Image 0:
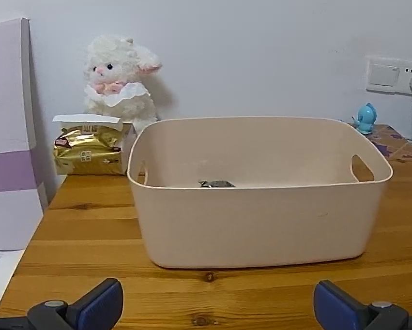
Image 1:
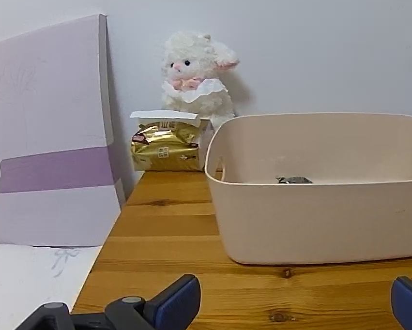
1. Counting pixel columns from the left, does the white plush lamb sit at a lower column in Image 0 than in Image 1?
yes
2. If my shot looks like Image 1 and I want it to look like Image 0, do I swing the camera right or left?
right
